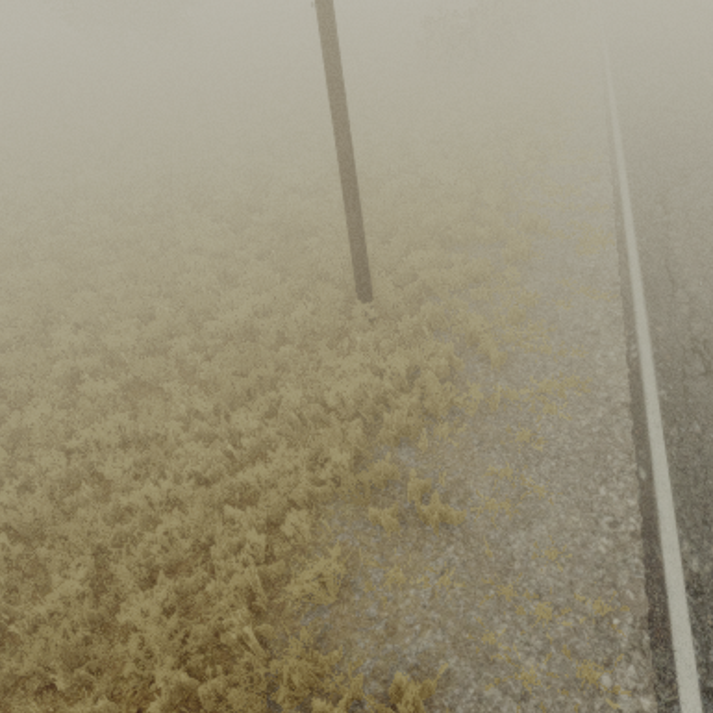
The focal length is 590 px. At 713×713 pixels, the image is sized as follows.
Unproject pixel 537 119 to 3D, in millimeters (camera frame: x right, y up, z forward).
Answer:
(6268, 8174, 19536)

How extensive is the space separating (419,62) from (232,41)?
19.0 m

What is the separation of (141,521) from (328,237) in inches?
306

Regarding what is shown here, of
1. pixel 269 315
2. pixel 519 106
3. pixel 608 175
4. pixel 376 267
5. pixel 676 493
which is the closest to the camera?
pixel 676 493

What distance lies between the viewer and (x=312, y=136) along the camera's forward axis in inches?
758

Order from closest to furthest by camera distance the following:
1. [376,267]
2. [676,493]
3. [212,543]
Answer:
[676,493] < [212,543] < [376,267]

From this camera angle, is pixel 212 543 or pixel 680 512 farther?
pixel 212 543

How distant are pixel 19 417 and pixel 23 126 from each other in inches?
815

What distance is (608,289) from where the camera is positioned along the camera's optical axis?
10.6m

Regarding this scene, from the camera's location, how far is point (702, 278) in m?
10.1

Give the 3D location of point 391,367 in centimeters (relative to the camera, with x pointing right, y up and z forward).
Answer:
(55, -14, 876)

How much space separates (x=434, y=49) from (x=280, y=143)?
11.2 m

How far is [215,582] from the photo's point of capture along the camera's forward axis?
21.2 feet

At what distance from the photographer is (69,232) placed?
15740 millimetres

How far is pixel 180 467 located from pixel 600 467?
547cm

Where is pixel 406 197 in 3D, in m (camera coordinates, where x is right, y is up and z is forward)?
(1.31, 4.10, 14.88)

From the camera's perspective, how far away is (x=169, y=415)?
8988 mm

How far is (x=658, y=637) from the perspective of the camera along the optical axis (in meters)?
5.52

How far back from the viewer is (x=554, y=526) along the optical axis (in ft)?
22.1

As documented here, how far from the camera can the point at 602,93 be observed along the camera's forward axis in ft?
71.9

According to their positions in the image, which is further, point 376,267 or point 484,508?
point 376,267

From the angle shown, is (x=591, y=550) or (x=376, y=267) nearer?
(x=591, y=550)

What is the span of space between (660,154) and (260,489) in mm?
14169
